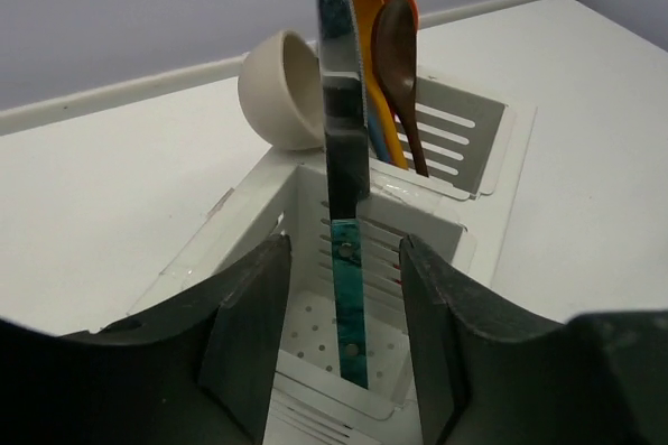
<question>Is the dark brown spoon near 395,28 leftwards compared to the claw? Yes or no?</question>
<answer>no</answer>
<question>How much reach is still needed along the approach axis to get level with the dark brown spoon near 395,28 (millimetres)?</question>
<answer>The forward distance from the fingertips along the gripper's pointing direction to the dark brown spoon near 395,28 is 115 millimetres.</answer>
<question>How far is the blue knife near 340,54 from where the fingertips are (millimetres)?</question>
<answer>Measured at the fingertips, my distance to the blue knife near 340,54 is 61 millimetres.</answer>
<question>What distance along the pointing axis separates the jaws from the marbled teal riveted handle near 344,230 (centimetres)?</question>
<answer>In the pointing direction, the distance still to close between the jaws and the marbled teal riveted handle near 344,230 is 0.5 centimetres.</answer>
